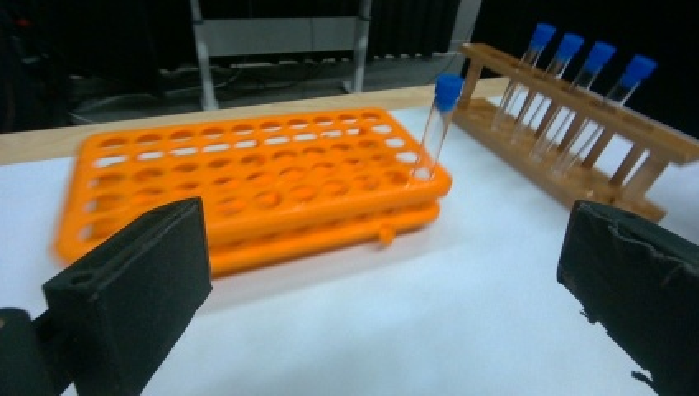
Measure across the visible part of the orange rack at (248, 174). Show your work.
Real size ≈ 24.3 cm
Edge pixels: (62, 213), (451, 177)
Size in pixels = √((451 - 62)² + (213 - 177)²) = 391 px
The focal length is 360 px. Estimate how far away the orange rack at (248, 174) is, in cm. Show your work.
Depth = focal length · real size / size in pixels = 360 · 24.3 / 391 = 22.4 cm
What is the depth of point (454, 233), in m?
0.29
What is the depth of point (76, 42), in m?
1.54
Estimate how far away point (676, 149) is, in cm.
24.8
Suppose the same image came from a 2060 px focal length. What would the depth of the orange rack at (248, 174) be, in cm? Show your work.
Depth = focal length · real size / size in pixels = 2060 · 24.3 / 391 = 128.0 cm
